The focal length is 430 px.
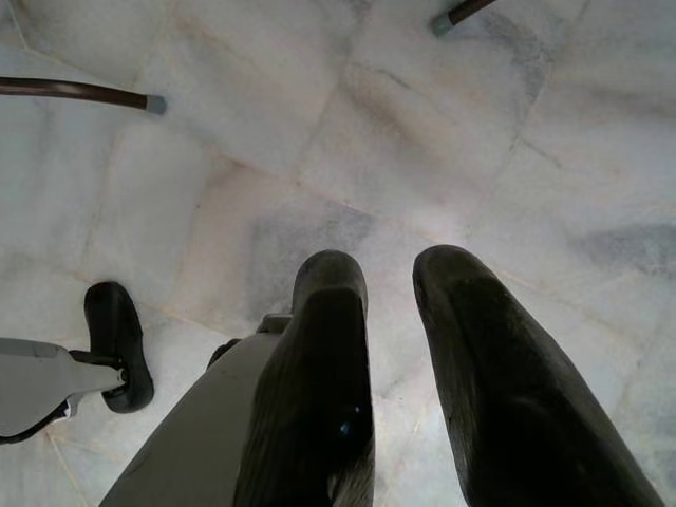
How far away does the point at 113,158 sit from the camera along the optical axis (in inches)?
25.18

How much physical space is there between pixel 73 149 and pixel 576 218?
766mm

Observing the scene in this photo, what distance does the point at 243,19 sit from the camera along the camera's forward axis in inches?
24.72

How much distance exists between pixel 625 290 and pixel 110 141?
81.2cm

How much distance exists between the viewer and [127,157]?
63.9 cm

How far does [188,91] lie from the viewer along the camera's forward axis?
0.633 metres

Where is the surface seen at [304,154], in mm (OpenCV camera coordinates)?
(-50, -145, 639)

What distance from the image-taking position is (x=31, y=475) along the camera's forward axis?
0.669 meters

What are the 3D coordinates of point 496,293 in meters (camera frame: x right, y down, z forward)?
(0.028, 0.007, 0.074)

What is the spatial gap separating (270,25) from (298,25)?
0.133 feet

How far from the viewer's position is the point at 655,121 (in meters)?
0.639

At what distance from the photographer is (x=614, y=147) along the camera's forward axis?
64.1 cm

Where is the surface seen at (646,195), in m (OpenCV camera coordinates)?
(0.468, -0.085, 0.645)

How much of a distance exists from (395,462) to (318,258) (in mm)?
635

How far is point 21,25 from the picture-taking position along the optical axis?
62.7 cm

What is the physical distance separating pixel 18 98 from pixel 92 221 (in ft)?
0.691

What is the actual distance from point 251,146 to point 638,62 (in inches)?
23.09

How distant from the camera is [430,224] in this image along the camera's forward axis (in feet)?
2.109
